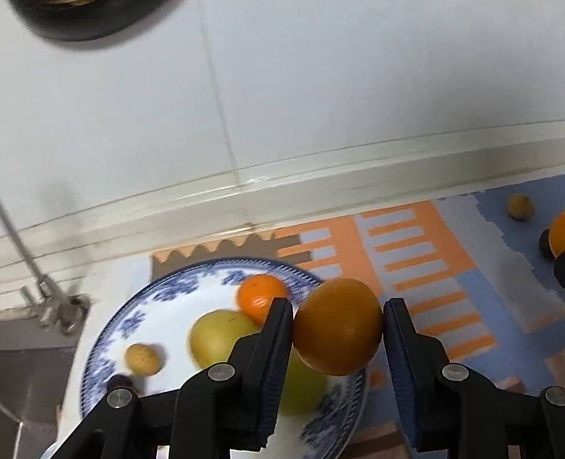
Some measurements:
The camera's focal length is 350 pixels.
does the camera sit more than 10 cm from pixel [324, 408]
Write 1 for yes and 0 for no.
1
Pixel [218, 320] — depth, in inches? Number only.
8.5
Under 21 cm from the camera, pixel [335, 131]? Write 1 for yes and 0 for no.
0
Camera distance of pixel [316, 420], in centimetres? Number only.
18.4
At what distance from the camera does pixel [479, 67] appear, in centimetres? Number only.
29.9
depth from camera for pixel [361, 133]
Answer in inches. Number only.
13.4
